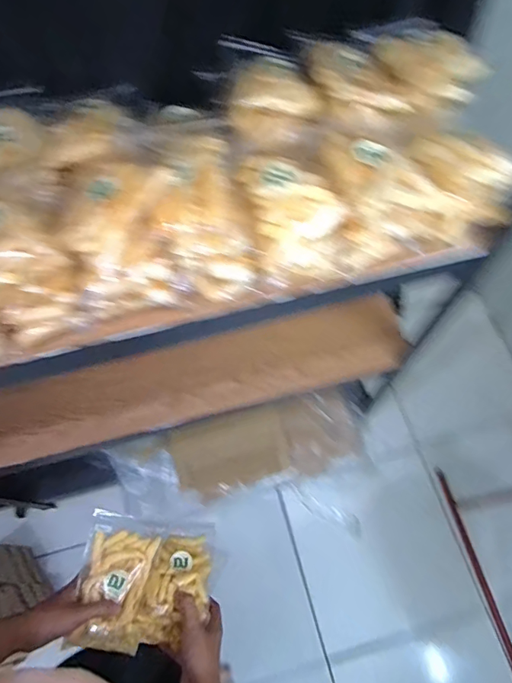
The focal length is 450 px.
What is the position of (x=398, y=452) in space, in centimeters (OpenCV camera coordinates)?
(40.5, 31.5, 127.4)

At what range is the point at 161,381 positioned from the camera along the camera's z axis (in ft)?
2.761

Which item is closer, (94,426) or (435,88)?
(435,88)

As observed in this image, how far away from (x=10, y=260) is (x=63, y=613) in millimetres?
397

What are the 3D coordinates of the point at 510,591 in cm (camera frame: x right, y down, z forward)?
(62.6, 61.4, 110.6)

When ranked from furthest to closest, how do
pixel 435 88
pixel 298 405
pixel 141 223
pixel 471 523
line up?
1. pixel 471 523
2. pixel 298 405
3. pixel 435 88
4. pixel 141 223

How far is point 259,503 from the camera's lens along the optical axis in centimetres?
121.7

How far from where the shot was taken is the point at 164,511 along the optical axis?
3.737 ft

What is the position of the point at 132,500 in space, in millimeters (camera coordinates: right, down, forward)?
(-308, 397, 1123)

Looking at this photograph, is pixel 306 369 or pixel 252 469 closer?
pixel 306 369

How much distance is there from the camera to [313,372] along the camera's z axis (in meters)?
0.834

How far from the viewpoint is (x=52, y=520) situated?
1.211 meters

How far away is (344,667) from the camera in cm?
110.0

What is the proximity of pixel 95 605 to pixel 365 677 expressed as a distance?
2.833 feet

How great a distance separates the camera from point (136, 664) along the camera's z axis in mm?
872

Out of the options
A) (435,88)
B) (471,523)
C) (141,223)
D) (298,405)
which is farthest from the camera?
(471,523)

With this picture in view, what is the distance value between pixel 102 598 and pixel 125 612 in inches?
1.28

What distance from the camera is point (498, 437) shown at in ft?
4.144

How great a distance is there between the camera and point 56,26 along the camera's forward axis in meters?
0.619

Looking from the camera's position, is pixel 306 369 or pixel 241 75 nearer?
pixel 241 75

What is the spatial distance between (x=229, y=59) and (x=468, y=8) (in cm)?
29.8

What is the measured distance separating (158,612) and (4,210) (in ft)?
1.562

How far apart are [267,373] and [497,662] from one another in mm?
913
